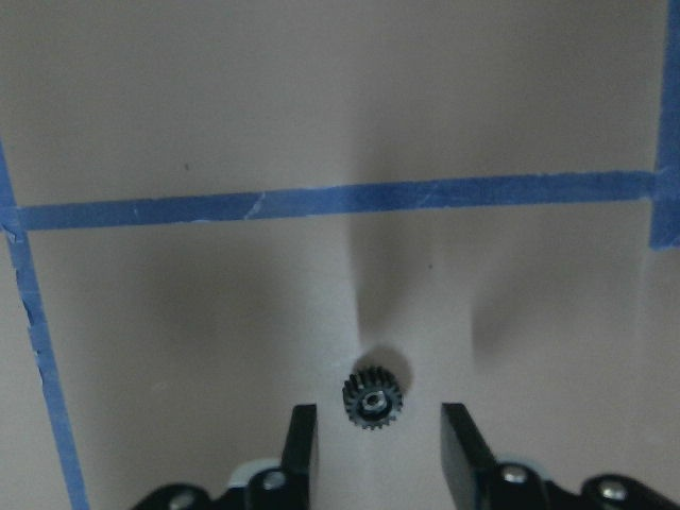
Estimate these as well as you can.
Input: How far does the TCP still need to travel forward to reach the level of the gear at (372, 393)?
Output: Approximately 0.028 meters.
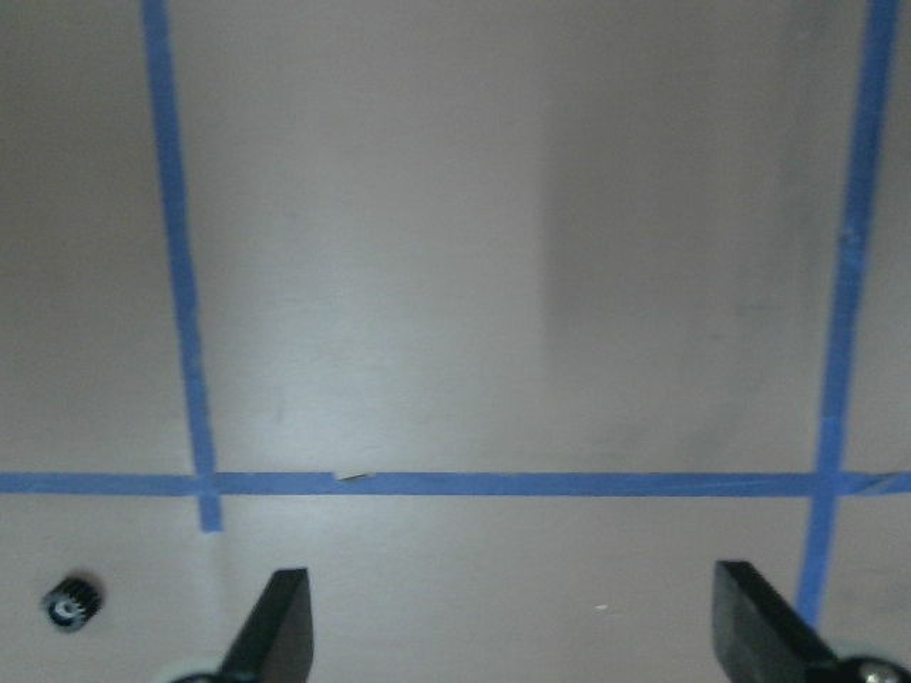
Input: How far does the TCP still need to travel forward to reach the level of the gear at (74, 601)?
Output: Approximately 0.123 meters.
